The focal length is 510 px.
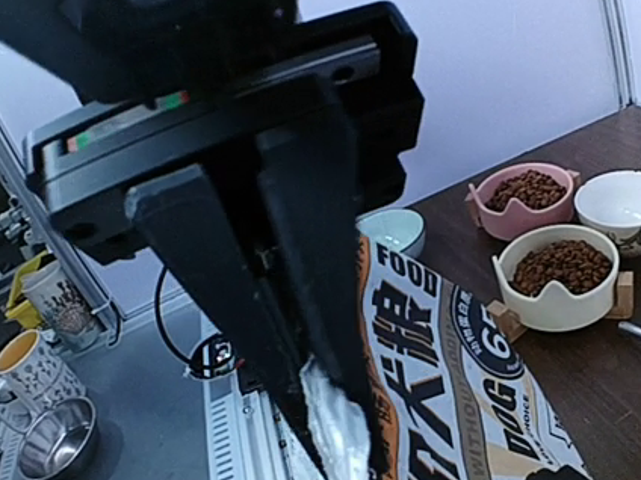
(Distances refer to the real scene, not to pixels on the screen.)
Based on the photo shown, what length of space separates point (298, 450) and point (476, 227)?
14.92 inches

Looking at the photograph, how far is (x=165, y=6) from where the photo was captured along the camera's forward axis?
0.215ft

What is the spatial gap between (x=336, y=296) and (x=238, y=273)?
0.068ft

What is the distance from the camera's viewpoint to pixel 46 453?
0.566 m

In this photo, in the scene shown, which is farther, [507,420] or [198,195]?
[507,420]

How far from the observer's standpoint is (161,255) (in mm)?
103

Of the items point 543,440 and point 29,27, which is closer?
point 29,27

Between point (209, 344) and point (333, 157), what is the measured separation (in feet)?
1.989

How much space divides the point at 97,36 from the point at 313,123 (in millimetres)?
49

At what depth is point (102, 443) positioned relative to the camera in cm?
57.8

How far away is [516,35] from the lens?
765 mm

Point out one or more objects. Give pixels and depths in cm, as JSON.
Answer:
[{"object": "pink bowl", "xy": [528, 190], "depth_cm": 60.0}, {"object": "cream bowl", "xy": [560, 266], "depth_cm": 47.5}, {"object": "empty white bowl", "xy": [623, 209], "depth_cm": 52.5}]

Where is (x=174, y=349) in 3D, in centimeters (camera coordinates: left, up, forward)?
(20.4, -15.0, 68.4)

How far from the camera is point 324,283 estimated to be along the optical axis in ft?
0.342

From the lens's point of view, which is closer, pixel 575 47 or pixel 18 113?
pixel 18 113

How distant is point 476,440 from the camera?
22.0cm

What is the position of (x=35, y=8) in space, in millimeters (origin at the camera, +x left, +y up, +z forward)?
(37, 30, 55)

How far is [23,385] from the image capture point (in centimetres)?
59.3
